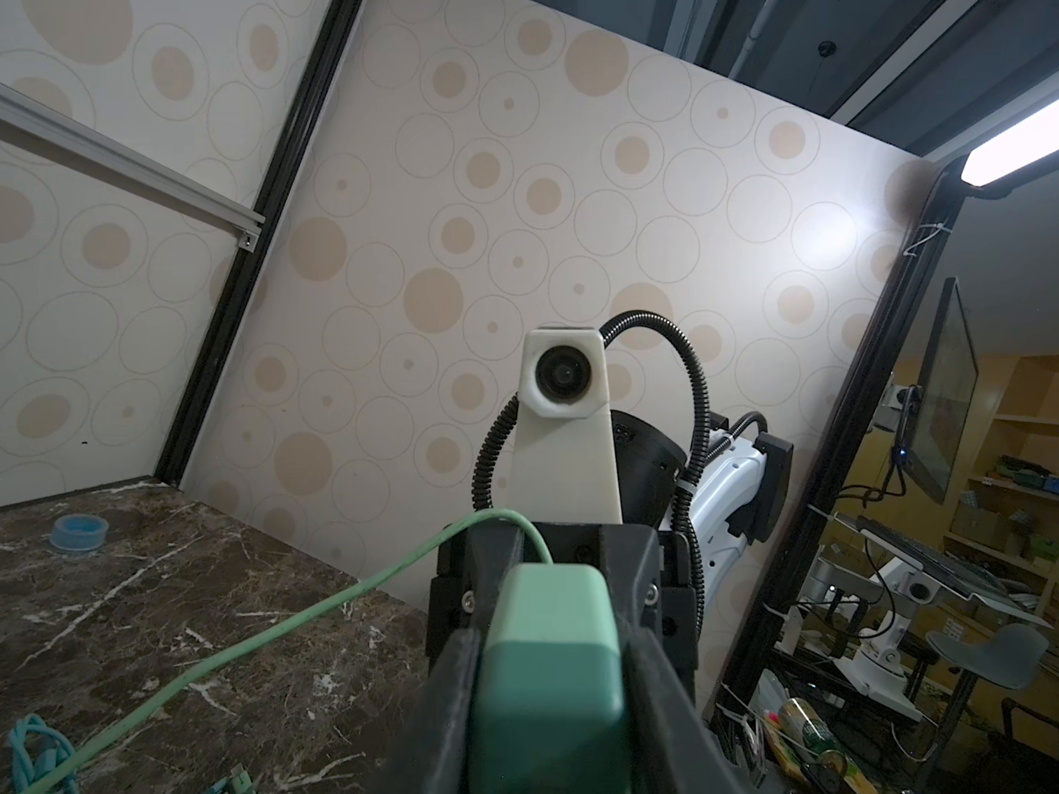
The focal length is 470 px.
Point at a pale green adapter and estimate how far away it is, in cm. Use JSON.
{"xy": [551, 713], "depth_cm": 7.6}
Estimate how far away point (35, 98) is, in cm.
48.2
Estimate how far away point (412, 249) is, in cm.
80.6
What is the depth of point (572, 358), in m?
0.19
